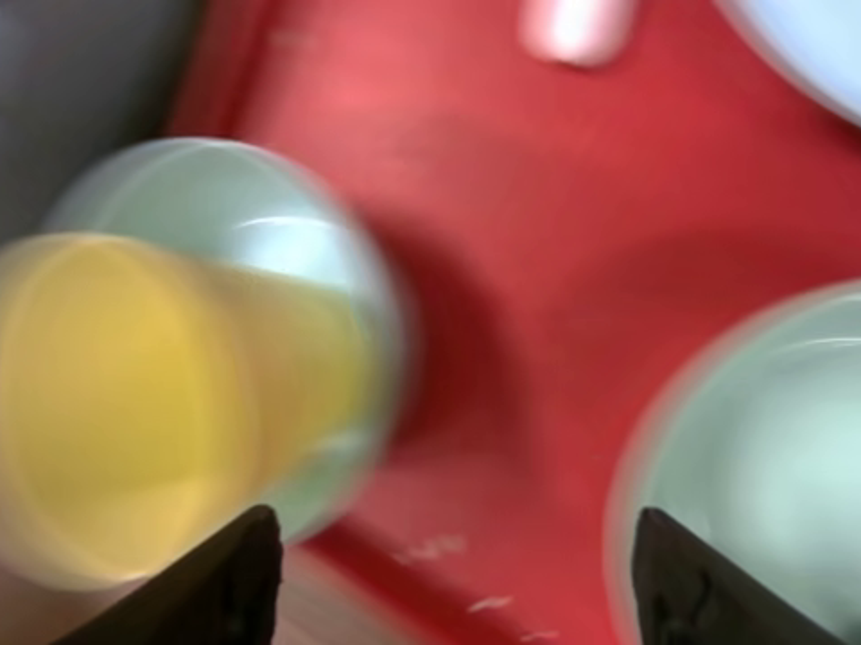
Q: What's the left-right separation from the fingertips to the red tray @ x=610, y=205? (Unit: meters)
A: For the red tray @ x=610, y=205: 0.05 m to the right.
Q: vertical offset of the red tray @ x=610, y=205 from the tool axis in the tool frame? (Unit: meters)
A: In gripper coordinates, the vertical correction needed to align with the red tray @ x=610, y=205 is 0.03 m up.
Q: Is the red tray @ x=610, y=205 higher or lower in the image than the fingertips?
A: In the image, the red tray @ x=610, y=205 appears higher than the fingertips.
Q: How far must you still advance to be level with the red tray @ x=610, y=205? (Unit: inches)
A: The red tray @ x=610, y=205: 4 in.
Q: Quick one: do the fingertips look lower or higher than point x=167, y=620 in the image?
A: The fingertips are higher in the image.
